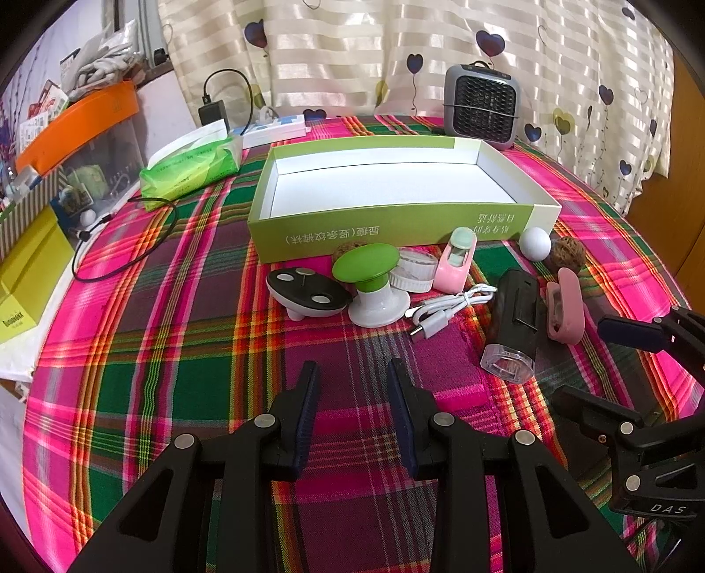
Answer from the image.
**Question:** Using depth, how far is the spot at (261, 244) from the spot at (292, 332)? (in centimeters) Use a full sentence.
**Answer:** The segment joining the spot at (261, 244) and the spot at (292, 332) has a length of 6.2cm.

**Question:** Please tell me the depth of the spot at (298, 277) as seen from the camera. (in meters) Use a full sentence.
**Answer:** The depth of the spot at (298, 277) is 0.144m.

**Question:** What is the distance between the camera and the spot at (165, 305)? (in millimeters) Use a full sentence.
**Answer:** The distance between the lens and the spot at (165, 305) is 162mm.

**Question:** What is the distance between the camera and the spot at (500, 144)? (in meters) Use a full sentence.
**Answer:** The spot at (500, 144) appears at a camera distance of 0.323m.

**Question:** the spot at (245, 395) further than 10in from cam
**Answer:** No

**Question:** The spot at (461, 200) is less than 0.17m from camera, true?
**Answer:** No

